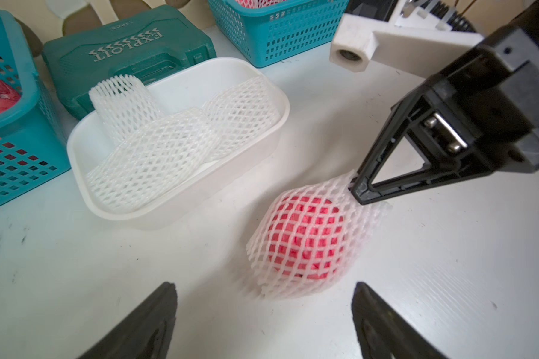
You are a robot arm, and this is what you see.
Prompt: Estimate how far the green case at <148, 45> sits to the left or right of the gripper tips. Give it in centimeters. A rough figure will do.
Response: Lining my fingers up with the green case at <148, 45> takes a sideways move of 19 cm to the left.

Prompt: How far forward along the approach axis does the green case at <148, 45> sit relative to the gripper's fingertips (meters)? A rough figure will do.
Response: Along the tool axis, the green case at <148, 45> sits beyond the tool tip by 0.33 m.

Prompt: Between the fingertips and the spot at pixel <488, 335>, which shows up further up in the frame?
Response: The fingertips are further up in the frame.

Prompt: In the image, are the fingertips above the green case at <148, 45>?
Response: No.

